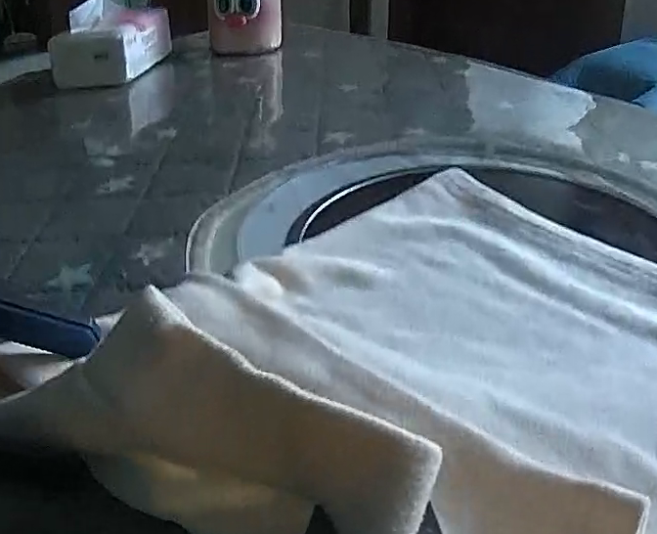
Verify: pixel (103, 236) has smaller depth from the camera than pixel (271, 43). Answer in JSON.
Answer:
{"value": true}
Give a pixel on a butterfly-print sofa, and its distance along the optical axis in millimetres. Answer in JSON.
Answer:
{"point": null, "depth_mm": null}
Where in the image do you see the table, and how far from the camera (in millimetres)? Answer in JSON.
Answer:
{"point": [272, 125], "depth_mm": 552}
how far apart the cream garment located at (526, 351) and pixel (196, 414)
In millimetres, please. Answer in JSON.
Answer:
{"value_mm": 175}
